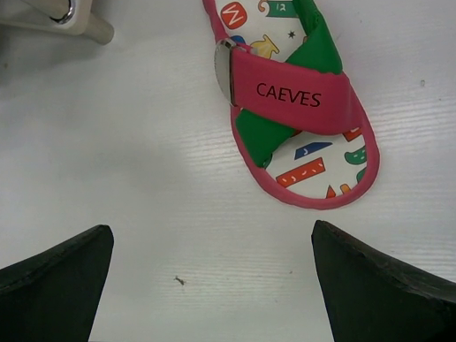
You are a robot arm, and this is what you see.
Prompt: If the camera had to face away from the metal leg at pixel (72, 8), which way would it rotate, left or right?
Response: right

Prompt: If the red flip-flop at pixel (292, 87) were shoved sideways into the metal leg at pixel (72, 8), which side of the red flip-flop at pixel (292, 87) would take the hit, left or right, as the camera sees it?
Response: left

